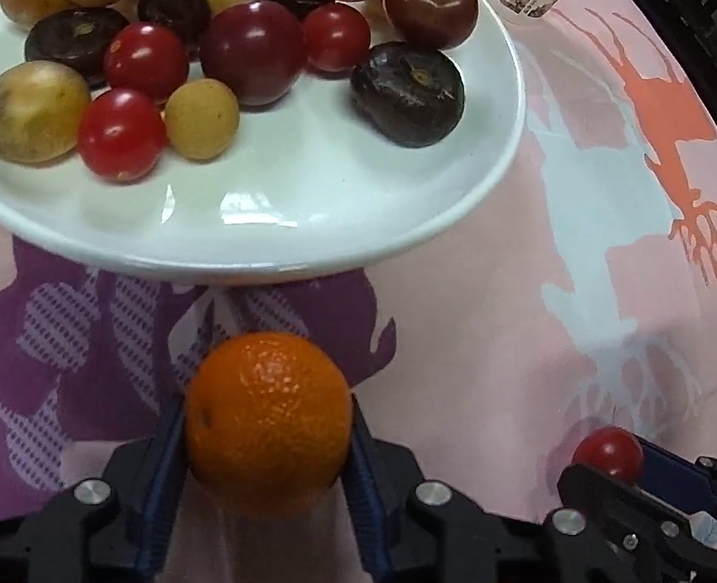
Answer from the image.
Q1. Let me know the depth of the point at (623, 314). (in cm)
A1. 19.4 cm.

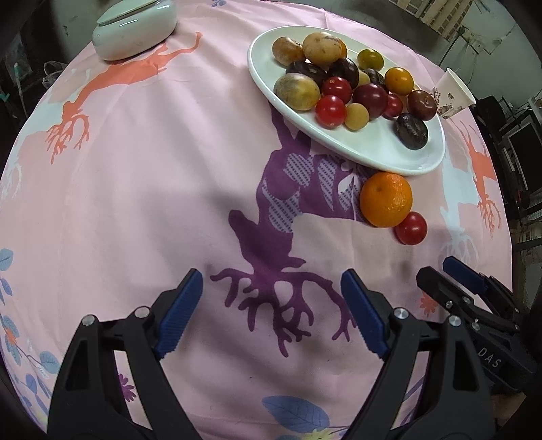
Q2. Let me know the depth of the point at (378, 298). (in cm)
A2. 8.4 cm.

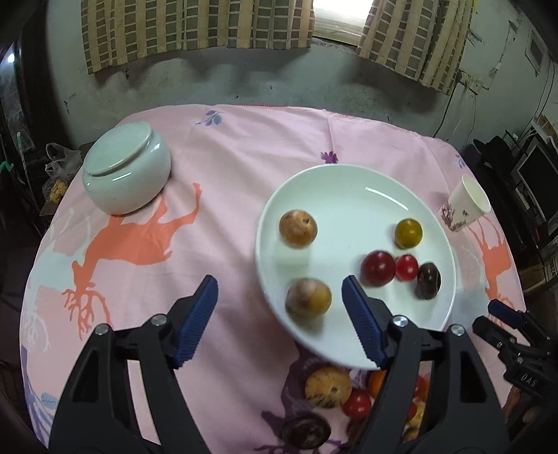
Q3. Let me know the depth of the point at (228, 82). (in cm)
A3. 71.2 cm.

